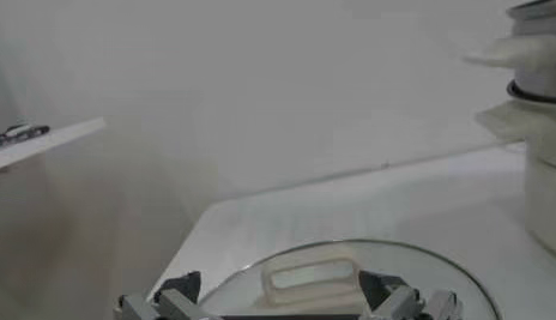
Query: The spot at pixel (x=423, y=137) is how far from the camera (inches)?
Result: 27.2 in
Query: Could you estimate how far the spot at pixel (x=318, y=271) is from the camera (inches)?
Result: 14.4 in
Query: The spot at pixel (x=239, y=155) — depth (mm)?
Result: 726 mm
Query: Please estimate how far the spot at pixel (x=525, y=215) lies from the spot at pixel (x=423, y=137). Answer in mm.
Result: 297 mm
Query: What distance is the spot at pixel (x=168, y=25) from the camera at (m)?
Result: 0.673 m
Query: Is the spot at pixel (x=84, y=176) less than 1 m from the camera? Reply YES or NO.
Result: YES
